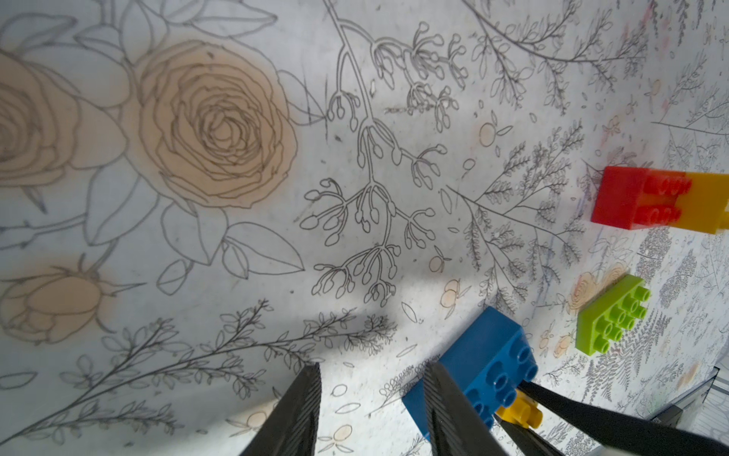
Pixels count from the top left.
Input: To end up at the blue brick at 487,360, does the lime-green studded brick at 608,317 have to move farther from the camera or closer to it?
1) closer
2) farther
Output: 1
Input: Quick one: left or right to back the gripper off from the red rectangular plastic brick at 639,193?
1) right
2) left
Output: 2
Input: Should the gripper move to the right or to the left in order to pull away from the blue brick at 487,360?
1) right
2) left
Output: 2
